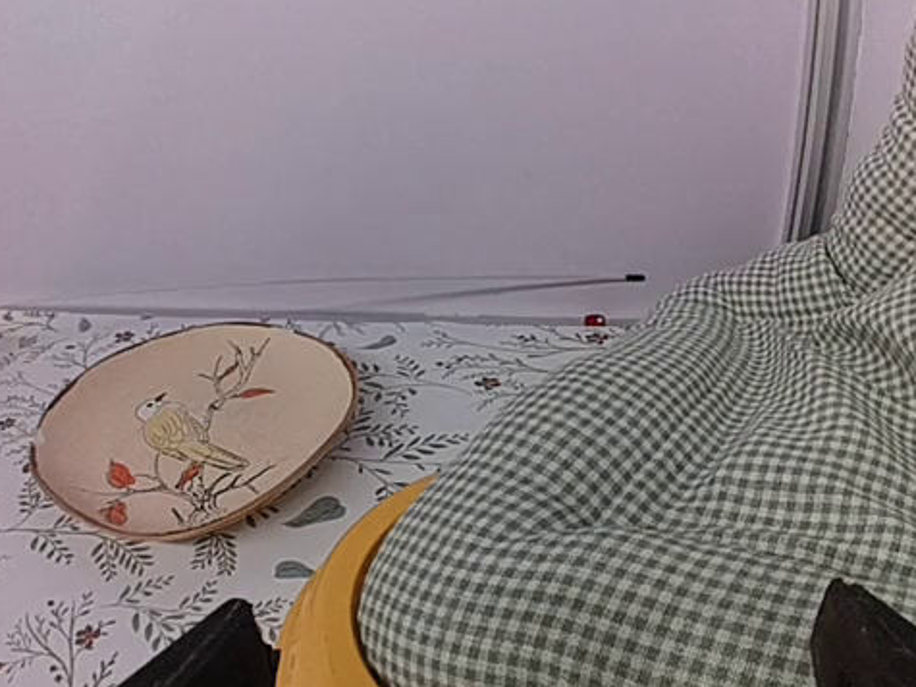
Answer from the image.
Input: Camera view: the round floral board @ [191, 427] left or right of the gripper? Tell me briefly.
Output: Going by the photo, left.
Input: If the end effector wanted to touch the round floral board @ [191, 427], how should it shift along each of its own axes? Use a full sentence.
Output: It's 20.0 cm to the left, 12.4 cm down and 21.8 cm forward.
